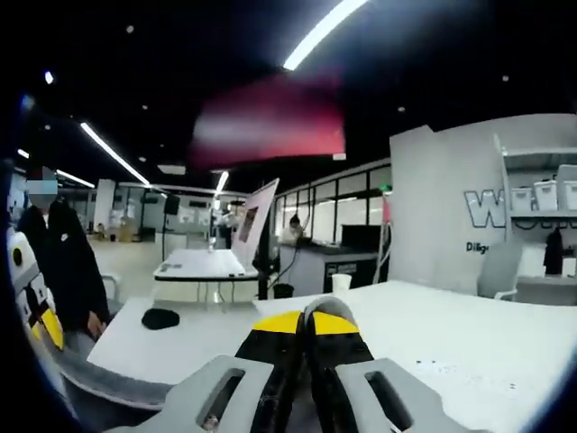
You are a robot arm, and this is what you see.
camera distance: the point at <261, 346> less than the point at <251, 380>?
no

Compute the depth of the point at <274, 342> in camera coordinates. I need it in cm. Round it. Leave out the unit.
7

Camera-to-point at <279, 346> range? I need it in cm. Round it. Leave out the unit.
7

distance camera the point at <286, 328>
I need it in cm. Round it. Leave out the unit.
8

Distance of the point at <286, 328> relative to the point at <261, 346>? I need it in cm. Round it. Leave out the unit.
2

